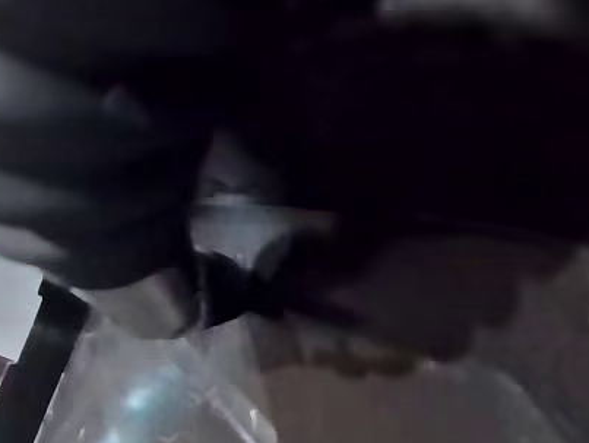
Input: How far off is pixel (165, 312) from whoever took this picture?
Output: 9.2 cm.
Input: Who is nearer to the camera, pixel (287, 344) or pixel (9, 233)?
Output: Pixel (9, 233).
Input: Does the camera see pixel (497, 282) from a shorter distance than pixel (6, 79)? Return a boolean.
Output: False
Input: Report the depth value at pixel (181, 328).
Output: 10.0 cm.
